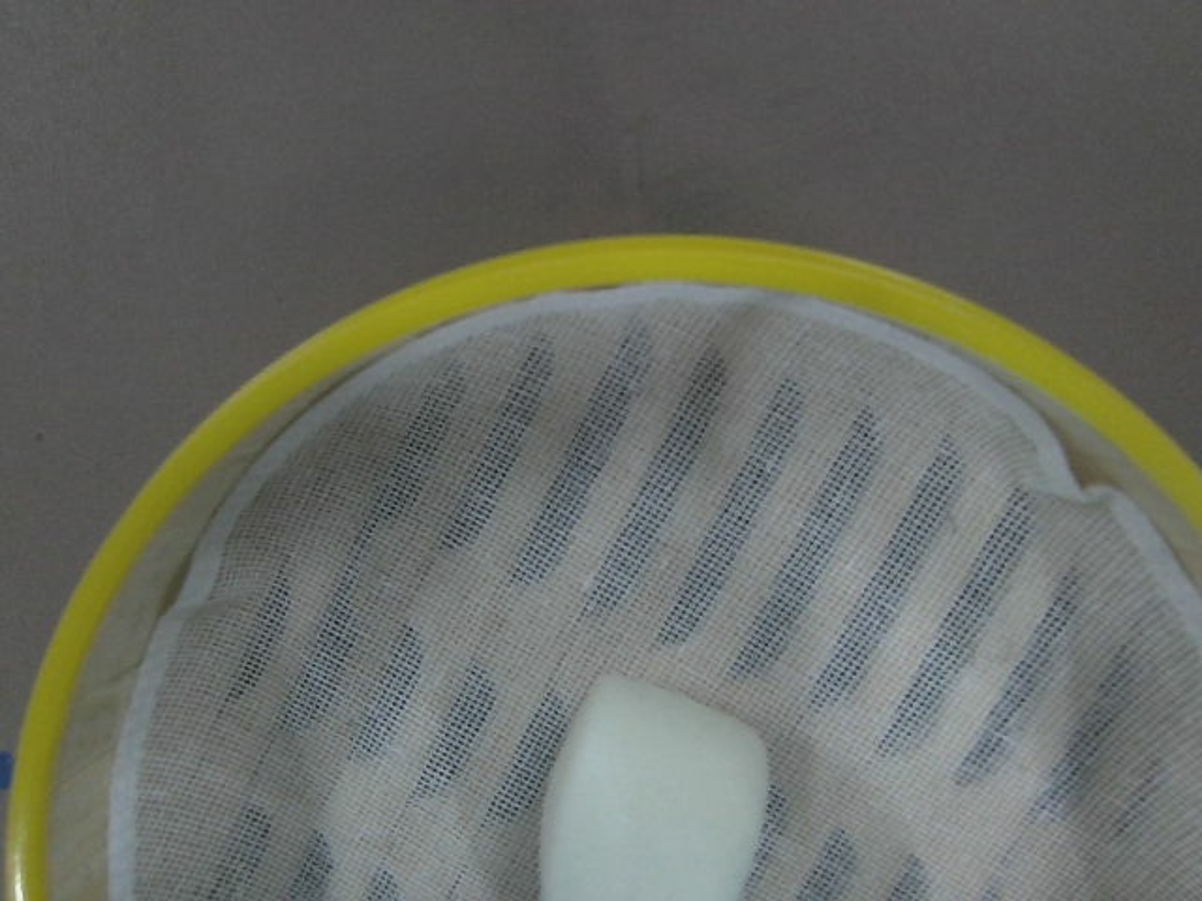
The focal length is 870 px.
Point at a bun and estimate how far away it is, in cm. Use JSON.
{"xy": [652, 809], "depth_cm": 15.3}
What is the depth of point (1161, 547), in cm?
14.3
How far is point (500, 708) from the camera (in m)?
0.17
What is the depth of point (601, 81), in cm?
18.0
